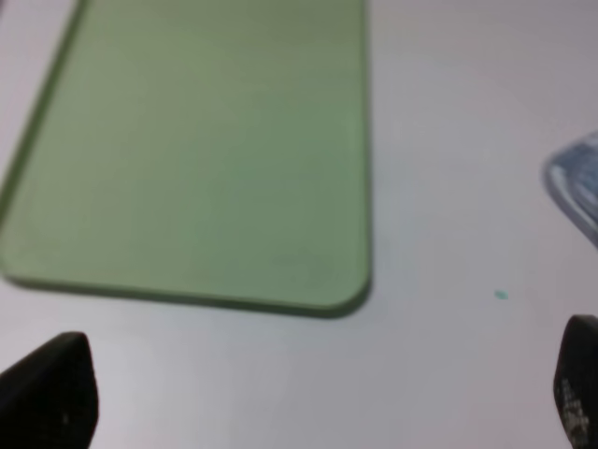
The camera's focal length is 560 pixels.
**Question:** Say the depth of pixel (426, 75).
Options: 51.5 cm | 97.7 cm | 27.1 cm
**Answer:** 51.5 cm

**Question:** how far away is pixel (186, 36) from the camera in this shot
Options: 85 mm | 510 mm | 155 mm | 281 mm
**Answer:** 510 mm

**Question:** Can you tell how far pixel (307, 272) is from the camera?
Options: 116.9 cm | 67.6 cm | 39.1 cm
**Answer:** 39.1 cm

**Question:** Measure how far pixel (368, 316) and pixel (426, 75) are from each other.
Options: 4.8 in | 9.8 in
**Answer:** 9.8 in

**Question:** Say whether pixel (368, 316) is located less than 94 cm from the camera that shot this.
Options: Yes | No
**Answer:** Yes

